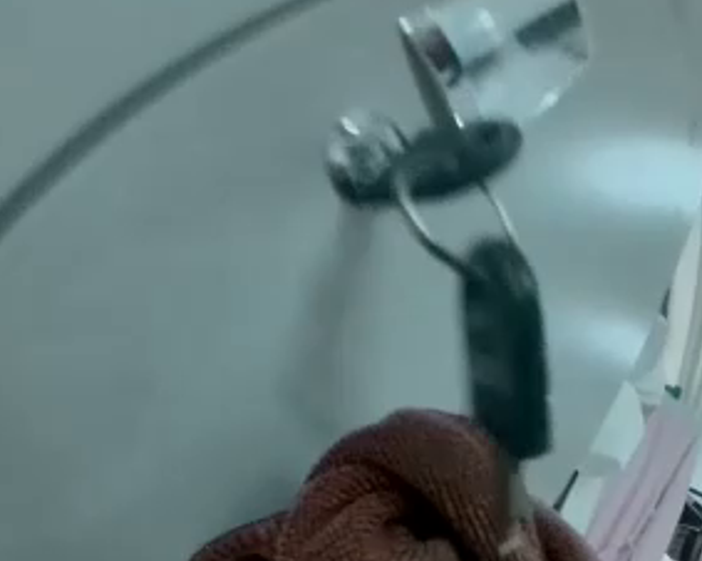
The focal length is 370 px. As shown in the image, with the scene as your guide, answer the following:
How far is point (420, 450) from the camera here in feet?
0.26

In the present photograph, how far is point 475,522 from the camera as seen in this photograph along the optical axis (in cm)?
6.8

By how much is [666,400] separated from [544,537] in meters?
1.04

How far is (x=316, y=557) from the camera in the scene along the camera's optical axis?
0.06m

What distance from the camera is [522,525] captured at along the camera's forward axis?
2.80 inches

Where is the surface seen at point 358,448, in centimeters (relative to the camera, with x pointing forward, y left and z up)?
(8.1, -0.2, -3.9)

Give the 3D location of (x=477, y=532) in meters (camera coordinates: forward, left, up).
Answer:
(0.067, -0.029, -0.054)

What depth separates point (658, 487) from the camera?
600mm

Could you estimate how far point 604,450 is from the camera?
22.94 inches

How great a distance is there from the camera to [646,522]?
21.70 inches

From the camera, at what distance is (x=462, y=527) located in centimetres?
6.8

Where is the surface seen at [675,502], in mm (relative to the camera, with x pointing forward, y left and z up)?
(561, -728, -428)

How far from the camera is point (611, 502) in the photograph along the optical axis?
0.60 metres
